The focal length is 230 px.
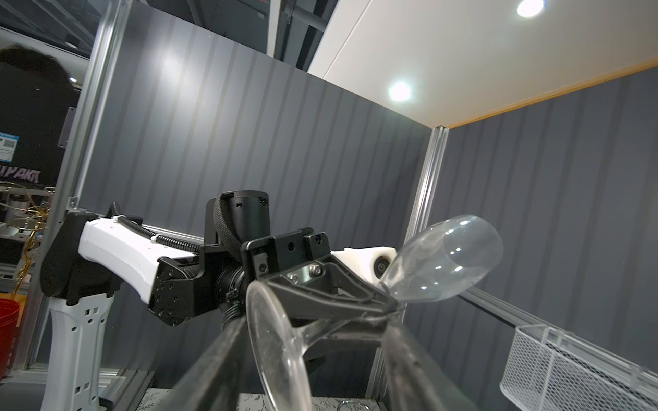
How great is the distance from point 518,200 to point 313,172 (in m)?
0.55

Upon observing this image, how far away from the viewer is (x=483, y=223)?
122mm

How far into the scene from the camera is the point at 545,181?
20.47 inches

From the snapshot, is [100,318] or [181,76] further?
[181,76]

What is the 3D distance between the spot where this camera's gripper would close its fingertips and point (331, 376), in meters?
0.90

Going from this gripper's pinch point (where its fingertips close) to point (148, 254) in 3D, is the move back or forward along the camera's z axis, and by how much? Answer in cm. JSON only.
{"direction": "forward", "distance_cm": 18.1}

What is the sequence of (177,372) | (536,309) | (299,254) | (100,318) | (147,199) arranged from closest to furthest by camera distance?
(299,254), (100,318), (536,309), (147,199), (177,372)

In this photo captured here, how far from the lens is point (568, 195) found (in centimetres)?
47.8

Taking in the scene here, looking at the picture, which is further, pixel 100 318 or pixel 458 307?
pixel 458 307

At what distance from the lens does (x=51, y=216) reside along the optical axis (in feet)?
1.85

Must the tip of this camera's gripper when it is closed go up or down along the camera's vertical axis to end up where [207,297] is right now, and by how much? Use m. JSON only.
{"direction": "down", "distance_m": 0.044}

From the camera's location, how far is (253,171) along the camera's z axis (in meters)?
0.71

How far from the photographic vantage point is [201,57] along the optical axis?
2.140 feet

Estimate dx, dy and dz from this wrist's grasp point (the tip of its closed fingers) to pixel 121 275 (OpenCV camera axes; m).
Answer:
(-0.249, 0.039, 0.200)

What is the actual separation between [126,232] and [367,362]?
0.87m

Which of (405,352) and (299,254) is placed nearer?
(405,352)

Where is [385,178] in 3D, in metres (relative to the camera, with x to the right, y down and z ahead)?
(0.247, -0.075, 0.827)

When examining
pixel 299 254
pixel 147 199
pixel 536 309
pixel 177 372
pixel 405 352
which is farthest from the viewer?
pixel 177 372

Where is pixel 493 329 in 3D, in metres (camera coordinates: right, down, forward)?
(0.422, 0.290, 0.549)

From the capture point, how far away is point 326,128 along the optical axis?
75.8 cm

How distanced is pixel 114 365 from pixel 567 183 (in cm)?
120.0

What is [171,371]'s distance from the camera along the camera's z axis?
0.68m

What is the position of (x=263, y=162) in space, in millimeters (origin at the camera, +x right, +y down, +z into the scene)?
(-165, -110, 713)

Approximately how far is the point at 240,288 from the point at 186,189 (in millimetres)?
563

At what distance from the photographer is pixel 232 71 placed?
676 millimetres

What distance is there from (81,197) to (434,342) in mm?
1053

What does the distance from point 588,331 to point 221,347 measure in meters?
0.63
